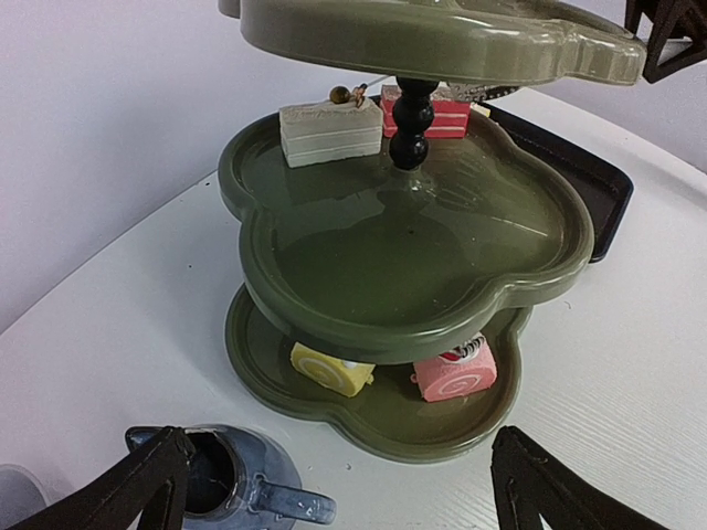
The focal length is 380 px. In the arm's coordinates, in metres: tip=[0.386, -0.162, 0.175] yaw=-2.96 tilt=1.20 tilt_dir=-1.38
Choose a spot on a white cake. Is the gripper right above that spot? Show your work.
White cake: at (327, 131)
Where the gripper would land: (353, 511)
Offset right in the image: about -0.010 m
Offset up in the image: about 0.203 m
Image right, in the arm's axes = (cos(yaw), sin(yaw)) = (cos(-2.96), sin(-2.96)) = (-0.984, -0.181)
Image up, in the arm's axes = (-sin(yaw), cos(yaw)) = (0.181, -0.984)
Move = offset right * image right + offset up * image up = -0.010 * (-0.984, -0.181) + 0.203 * (0.181, -0.984) = (0.047, -0.198) m
New position = tip + move = (0.386, -0.162) + (0.047, -0.198) = (0.433, -0.360) m
Distance to move = sqrt(0.047^2 + (-0.198)^2) = 0.204 m
Lined up (within 0.02 m)? 0.204 >= 0.02, so no
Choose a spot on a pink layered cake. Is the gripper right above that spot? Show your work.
Pink layered cake: at (465, 370)
Where the gripper would land: (353, 511)
Offset right in the image: about 0.077 m
Offset up in the image: about 0.083 m
Image right, in the arm's axes = (cos(yaw), sin(yaw)) = (cos(-2.96), sin(-2.96)) = (-0.984, -0.181)
Image up, in the arm's axes = (-sin(yaw), cos(yaw)) = (0.181, -0.984)
Move = offset right * image right + offset up * image up = 0.077 * (-0.984, -0.181) + 0.083 * (0.181, -0.984) = (-0.061, -0.096) m
New position = tip + move = (0.386, -0.162) + (-0.061, -0.096) = (0.325, -0.258) m
Distance to move = sqrt((-0.061)^2 + (-0.096)^2) = 0.114 m
Lined up (within 0.02 m)? 0.114 >= 0.02, so no
